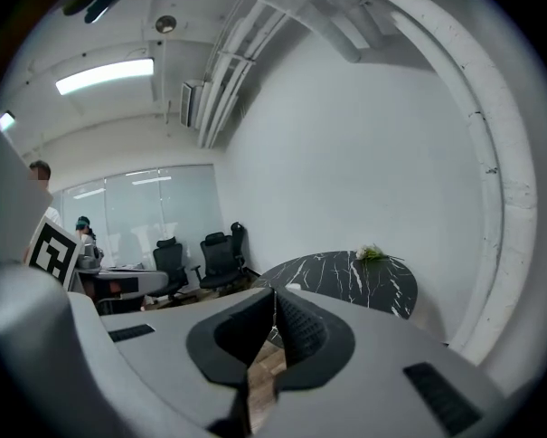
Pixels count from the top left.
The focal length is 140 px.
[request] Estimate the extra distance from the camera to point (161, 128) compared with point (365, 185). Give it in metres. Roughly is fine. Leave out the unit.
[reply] 1.4
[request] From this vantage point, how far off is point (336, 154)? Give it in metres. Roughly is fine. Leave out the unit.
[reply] 0.9
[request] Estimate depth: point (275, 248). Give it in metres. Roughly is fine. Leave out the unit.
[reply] 1.9
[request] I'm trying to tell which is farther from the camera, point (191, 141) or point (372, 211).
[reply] point (191, 141)
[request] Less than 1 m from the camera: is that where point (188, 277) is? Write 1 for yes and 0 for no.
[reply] 0
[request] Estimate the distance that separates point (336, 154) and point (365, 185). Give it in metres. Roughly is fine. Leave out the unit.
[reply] 0.3
